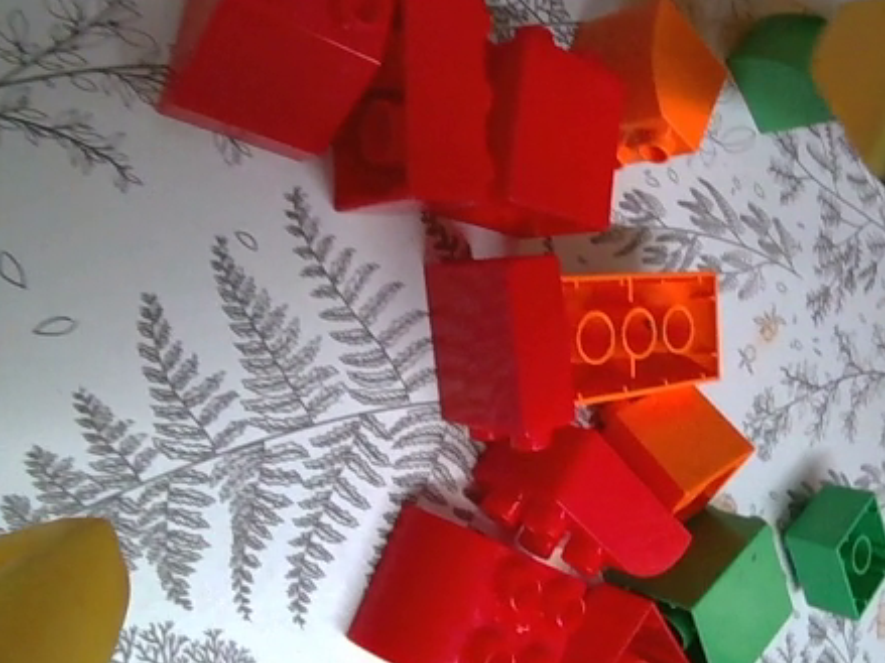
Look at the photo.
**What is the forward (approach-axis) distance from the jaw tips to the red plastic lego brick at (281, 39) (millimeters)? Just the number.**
76

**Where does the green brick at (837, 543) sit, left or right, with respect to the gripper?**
right

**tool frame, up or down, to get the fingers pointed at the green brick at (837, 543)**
down

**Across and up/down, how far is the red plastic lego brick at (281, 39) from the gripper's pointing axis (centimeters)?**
4.1 to the left / 4.6 up

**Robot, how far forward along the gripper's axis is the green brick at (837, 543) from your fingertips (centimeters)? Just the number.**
12.5

